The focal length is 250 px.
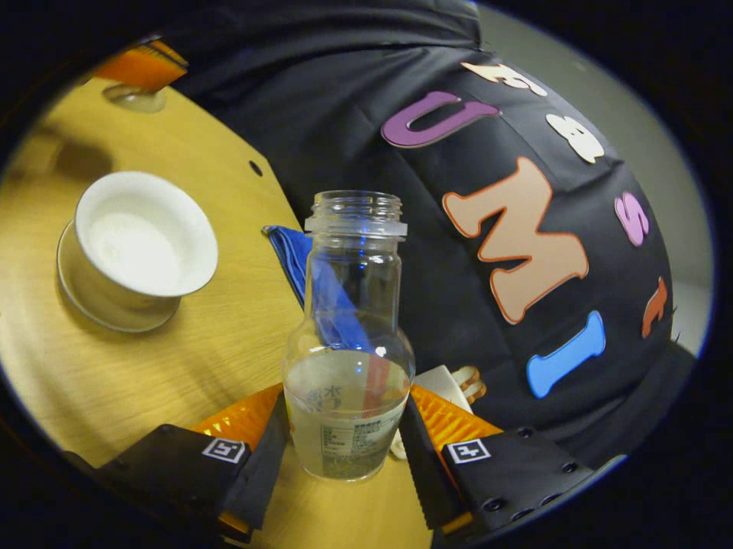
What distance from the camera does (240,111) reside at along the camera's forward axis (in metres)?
0.715

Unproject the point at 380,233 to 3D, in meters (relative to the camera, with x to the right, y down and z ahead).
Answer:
(0.005, -0.017, 0.090)

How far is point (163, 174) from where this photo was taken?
8.04 inches

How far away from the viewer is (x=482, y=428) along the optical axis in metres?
0.080

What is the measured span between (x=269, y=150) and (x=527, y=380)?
3.551ft

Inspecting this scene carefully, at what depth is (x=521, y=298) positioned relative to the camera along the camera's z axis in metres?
0.485

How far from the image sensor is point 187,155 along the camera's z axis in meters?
0.274

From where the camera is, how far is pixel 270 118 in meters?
0.671

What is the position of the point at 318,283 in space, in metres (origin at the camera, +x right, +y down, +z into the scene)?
(-0.019, 0.004, 0.096)

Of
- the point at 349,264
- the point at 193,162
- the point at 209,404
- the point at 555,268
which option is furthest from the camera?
the point at 555,268

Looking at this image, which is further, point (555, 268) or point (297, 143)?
point (297, 143)

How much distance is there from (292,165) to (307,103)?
0.310 metres

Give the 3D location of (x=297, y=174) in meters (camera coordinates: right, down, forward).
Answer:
(-0.197, -0.333, 0.640)

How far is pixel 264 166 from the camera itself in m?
0.620

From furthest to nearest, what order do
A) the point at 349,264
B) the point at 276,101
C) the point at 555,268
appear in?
the point at 276,101
the point at 555,268
the point at 349,264

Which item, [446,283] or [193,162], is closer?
[193,162]

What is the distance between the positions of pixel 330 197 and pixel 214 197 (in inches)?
12.95

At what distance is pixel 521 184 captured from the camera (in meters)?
0.480

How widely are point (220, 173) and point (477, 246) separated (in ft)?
1.847

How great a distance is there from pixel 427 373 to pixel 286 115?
0.969 meters

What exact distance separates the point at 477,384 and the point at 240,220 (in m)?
0.540

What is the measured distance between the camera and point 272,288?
1.069 ft
